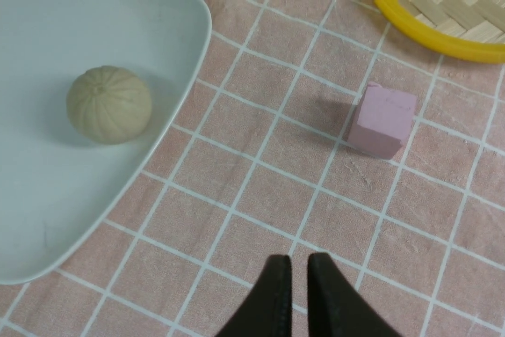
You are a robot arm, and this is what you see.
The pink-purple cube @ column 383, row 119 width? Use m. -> 0.038
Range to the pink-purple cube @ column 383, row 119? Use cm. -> 27.6
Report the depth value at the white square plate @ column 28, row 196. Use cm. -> 28.5
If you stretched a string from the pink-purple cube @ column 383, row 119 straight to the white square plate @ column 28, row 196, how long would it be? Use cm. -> 24.1
